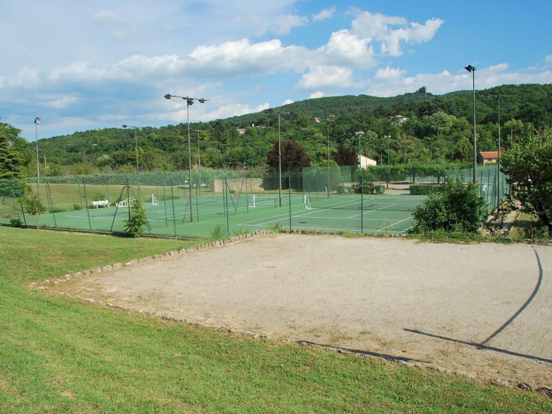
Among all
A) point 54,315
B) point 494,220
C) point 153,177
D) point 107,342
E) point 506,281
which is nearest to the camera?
point 107,342

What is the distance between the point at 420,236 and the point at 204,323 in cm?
1013

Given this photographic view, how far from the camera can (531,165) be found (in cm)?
1385

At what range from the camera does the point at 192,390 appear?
13.9 ft

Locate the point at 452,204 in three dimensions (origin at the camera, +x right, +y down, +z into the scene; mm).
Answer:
(6277, -98, 15206)

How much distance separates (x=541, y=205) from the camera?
1424 centimetres

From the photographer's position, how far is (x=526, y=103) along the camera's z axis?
74691mm

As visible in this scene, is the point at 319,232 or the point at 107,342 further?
the point at 319,232

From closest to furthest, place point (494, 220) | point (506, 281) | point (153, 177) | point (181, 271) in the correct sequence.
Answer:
point (506, 281) → point (181, 271) → point (494, 220) → point (153, 177)

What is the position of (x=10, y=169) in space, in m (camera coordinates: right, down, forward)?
(-28.85, -4.03, 45.05)

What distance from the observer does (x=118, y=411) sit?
3714 millimetres

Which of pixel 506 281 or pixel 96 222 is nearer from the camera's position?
pixel 506 281

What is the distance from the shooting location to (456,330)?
6.39 m

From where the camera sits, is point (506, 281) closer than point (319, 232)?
Yes

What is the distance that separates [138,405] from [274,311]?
12.9 ft

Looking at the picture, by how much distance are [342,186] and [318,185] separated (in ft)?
10.2

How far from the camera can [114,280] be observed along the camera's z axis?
33.3 ft

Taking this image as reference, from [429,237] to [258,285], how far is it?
306 inches

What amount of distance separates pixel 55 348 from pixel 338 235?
40.5 feet

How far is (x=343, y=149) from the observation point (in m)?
61.0

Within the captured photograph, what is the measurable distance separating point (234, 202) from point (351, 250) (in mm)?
19230

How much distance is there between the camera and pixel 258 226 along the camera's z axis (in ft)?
69.9

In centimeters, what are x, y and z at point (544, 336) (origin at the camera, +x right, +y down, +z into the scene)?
(373, 180, 598)
